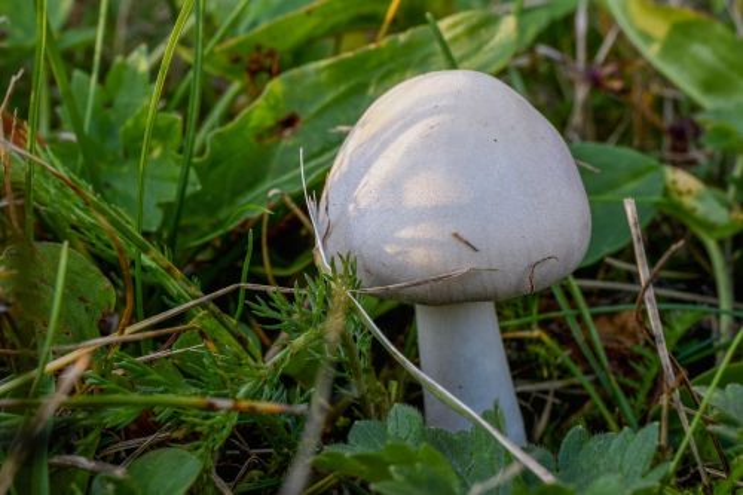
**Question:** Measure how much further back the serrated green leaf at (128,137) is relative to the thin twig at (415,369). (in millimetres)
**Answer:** The serrated green leaf at (128,137) is farther from the camera than the thin twig at (415,369) by 97mm.

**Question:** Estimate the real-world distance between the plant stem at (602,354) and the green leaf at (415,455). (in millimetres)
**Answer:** The segment joining the plant stem at (602,354) and the green leaf at (415,455) has a length of 108mm.

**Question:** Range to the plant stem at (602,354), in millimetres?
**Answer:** Relative to the camera, the plant stem at (602,354) sits at a depth of 370mm.

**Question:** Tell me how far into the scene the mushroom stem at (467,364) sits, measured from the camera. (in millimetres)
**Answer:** The mushroom stem at (467,364) has a depth from the camera of 350mm.

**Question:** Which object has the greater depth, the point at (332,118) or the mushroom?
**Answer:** From the camera's viewpoint, the farther of the point at (332,118) and the mushroom is the point at (332,118).

